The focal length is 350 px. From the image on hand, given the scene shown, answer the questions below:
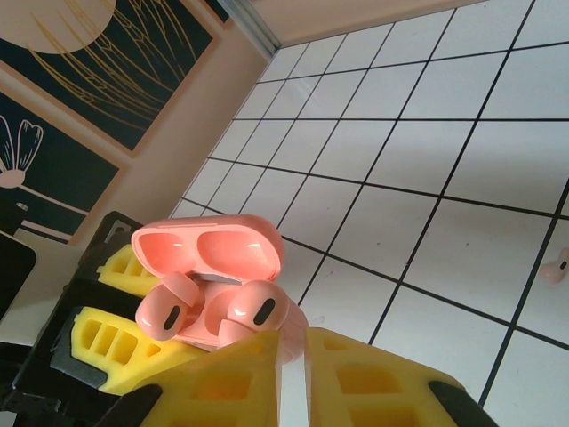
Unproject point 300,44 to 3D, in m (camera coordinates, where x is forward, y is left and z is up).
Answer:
(0.756, -0.036, 0.375)

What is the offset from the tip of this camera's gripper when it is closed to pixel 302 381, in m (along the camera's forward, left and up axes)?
(0.260, -0.017, -0.131)

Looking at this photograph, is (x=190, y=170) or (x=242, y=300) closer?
(x=242, y=300)

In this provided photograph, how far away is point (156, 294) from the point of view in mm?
116

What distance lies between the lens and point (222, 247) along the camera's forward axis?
0.113 meters

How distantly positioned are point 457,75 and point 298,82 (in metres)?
0.309

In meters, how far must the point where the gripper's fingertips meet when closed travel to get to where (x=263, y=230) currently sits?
0.032

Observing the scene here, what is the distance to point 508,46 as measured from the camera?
1.324ft

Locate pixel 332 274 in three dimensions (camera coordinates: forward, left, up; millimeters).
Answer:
(396, -55, -64)

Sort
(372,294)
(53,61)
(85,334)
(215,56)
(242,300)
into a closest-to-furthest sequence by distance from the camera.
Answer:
(242,300), (85,334), (372,294), (53,61), (215,56)

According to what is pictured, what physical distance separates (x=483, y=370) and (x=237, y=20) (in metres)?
0.807

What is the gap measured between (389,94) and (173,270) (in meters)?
0.448

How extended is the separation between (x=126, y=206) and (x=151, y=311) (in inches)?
26.48

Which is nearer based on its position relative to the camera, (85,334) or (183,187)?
(85,334)

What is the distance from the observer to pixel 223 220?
0.105 m

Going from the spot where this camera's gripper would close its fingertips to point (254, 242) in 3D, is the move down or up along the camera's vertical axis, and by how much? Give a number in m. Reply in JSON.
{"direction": "up", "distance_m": 0.027}

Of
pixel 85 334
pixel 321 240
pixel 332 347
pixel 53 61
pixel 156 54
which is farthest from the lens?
pixel 156 54

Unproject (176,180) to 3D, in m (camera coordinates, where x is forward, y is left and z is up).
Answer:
(0.772, 0.237, 0.081)

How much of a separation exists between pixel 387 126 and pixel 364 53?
0.614ft

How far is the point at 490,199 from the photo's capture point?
0.329 meters

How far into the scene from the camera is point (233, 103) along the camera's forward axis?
0.823 m

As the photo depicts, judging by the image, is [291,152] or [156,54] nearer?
[291,152]

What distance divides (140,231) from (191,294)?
0.027 metres

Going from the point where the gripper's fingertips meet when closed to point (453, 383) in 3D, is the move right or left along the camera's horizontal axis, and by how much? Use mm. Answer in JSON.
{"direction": "right", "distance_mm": 28}

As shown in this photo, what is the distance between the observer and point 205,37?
75.9 cm

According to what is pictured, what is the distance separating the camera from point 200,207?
65.2cm

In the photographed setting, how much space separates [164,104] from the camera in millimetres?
731
